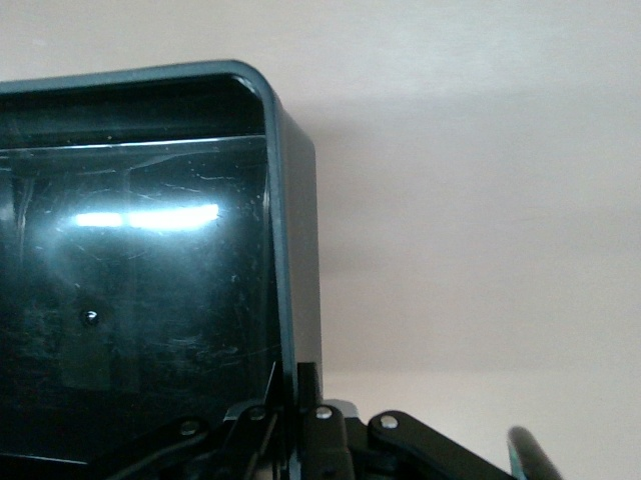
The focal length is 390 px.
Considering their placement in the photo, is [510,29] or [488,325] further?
[488,325]

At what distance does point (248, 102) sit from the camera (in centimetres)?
14.5

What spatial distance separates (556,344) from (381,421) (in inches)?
13.28

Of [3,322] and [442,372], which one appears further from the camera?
[442,372]

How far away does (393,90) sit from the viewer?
0.30 m

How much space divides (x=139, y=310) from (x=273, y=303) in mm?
84

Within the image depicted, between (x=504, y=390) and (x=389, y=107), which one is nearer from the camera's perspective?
(x=389, y=107)

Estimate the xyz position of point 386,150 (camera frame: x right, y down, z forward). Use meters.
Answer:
(0.052, -0.075, 0.321)

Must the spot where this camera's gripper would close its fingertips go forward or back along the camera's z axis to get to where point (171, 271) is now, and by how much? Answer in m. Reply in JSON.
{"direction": "forward", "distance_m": 0.063}

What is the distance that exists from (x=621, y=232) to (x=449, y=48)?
8.55 inches

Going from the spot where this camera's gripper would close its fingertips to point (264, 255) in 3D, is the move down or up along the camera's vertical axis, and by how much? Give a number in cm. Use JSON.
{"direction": "up", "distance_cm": 5.2}

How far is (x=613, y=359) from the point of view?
37.3cm

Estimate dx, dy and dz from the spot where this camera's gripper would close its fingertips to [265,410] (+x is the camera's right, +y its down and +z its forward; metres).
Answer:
(-0.007, -0.008, -0.045)

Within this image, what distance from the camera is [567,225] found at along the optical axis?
1.091 feet

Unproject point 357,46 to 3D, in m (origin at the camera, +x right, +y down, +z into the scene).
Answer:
(0.026, -0.150, 0.296)

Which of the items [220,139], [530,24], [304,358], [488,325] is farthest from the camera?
[488,325]

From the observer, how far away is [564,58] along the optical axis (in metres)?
0.29

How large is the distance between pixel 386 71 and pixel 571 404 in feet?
1.23

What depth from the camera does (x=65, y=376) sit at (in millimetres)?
245

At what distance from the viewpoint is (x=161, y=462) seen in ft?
0.32

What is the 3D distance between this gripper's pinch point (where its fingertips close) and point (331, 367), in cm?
24.1

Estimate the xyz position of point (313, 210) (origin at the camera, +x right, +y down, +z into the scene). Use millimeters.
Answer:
(-4, -15, 187)

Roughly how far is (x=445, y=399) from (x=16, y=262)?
385 mm

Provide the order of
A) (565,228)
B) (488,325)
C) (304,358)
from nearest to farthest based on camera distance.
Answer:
1. (304,358)
2. (565,228)
3. (488,325)

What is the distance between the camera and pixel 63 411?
248 millimetres

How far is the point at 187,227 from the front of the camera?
0.22 metres

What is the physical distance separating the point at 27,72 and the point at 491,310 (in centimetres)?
45.3
